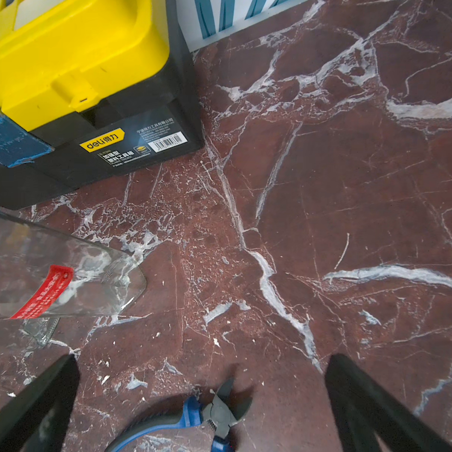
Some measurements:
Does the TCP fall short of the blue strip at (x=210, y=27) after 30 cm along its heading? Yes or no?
Yes

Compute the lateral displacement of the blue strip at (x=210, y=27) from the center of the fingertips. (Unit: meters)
0.012 right

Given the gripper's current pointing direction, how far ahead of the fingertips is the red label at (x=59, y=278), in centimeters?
8.7

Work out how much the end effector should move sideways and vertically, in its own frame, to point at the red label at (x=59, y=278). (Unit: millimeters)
105 left / 30 down

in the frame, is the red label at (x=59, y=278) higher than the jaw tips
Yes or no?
Yes

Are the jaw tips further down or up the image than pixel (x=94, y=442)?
Up

